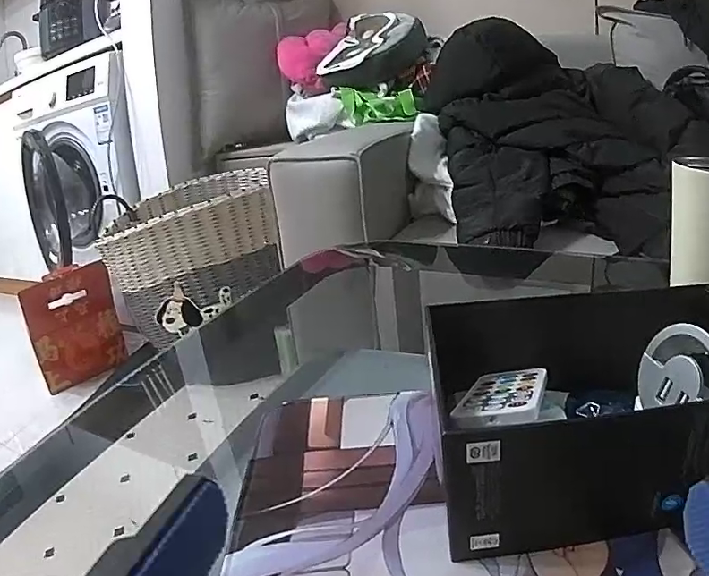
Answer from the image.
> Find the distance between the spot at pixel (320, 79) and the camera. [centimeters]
130.2
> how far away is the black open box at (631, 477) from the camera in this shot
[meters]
0.195
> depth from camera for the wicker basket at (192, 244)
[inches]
44.1
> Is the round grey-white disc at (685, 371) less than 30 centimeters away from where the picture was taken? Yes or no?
Yes
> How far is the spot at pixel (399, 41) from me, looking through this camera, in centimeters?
127.7
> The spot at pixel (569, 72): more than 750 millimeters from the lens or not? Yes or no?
Yes
